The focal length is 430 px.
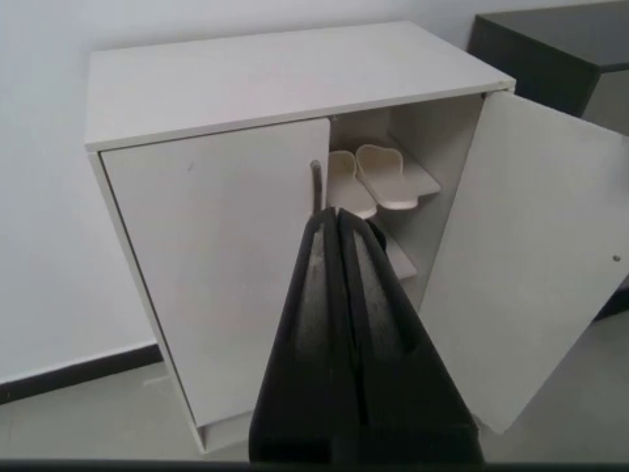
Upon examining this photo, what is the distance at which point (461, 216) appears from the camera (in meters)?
0.65

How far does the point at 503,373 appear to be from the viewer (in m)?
0.73

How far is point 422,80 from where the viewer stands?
488 millimetres

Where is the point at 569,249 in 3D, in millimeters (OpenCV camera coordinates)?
(325, 18, 556)

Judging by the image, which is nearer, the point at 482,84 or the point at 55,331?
the point at 482,84

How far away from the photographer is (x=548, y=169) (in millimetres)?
529

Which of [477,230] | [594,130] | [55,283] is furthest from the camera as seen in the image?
[55,283]

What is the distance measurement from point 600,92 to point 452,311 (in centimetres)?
39.0

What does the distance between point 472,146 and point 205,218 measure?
36.6 centimetres

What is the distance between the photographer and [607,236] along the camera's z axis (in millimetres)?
517

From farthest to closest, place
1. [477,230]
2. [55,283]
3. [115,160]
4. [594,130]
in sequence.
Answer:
[55,283] > [477,230] > [594,130] > [115,160]

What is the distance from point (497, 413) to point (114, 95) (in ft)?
2.62

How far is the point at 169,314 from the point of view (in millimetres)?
532

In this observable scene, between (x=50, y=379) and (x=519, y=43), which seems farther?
(x=50, y=379)

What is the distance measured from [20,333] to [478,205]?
0.86 metres

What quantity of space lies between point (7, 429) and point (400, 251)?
2.915 feet

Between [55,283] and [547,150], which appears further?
[55,283]

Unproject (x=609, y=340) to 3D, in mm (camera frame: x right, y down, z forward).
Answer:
(767, 271, 1130)

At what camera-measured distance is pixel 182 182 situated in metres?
0.42

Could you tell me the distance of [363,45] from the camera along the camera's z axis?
1.897 ft

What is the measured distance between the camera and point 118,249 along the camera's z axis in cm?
76.2

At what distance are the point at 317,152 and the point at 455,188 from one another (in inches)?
10.88

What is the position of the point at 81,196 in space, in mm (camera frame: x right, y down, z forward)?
(-370, -64, 675)
